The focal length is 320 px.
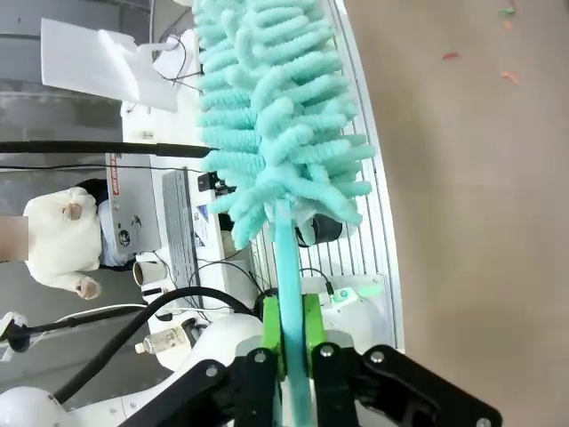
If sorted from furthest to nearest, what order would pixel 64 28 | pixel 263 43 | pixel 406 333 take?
pixel 64 28, pixel 406 333, pixel 263 43

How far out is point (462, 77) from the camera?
40.3 cm

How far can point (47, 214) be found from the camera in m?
1.226

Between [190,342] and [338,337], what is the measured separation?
96.2cm

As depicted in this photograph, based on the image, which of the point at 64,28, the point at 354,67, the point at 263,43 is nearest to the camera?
the point at 263,43

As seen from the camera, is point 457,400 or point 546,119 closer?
point 457,400

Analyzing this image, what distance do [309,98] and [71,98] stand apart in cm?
296.9

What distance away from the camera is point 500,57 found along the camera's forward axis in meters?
0.356

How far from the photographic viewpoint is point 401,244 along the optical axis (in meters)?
0.498

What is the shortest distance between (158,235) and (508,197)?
100.8 cm

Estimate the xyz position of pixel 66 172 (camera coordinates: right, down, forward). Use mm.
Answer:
(-1774, -390, 2165)

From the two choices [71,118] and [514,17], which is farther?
[71,118]

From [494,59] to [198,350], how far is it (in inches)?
24.27

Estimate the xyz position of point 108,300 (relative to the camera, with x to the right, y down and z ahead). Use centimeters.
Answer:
(-132.3, 60.2, 211.5)

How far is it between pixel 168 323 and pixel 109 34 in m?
1.059

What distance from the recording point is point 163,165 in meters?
1.007

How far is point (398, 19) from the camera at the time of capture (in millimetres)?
453

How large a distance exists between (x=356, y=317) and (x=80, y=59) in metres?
0.922

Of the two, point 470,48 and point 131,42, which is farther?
point 131,42

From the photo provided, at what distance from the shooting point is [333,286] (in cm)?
74.1

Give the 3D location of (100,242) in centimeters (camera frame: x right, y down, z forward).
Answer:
(-94.5, 11.4, 145.4)

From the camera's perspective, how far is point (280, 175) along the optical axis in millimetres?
114

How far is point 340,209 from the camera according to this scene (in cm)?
11.7
